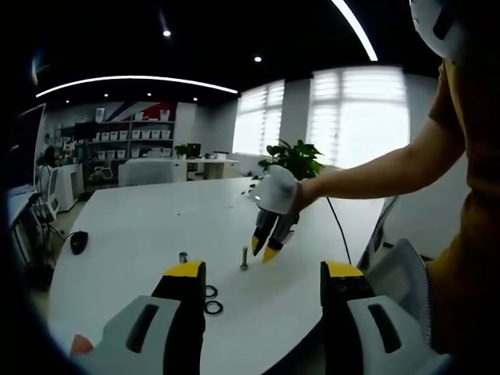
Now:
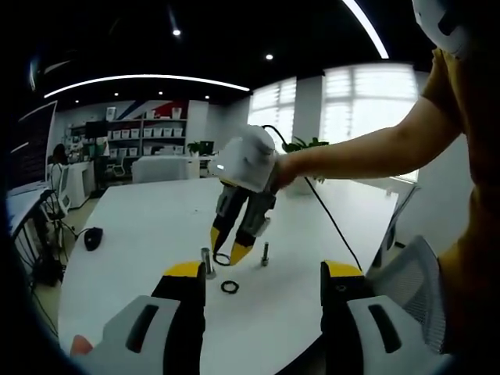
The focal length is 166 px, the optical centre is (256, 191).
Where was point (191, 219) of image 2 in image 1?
[177, 222]
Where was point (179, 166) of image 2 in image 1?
[166, 168]
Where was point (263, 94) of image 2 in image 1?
[251, 97]
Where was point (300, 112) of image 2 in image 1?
[287, 114]
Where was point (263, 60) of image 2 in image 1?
[252, 62]
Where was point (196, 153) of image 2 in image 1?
[183, 156]
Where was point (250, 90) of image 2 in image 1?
[238, 92]
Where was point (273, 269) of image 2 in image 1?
[257, 271]
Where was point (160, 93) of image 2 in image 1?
[149, 94]
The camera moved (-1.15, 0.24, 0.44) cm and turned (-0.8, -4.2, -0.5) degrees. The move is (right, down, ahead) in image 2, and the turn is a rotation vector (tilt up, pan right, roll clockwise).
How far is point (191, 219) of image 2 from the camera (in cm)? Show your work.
In image 1: (177, 222)
Lens distortion: too large to triangulate
Estimated depth ≈ 55.3 cm
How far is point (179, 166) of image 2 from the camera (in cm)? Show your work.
In image 1: (166, 168)
Lens distortion: too large to triangulate
Estimated depth ≈ 115.3 cm
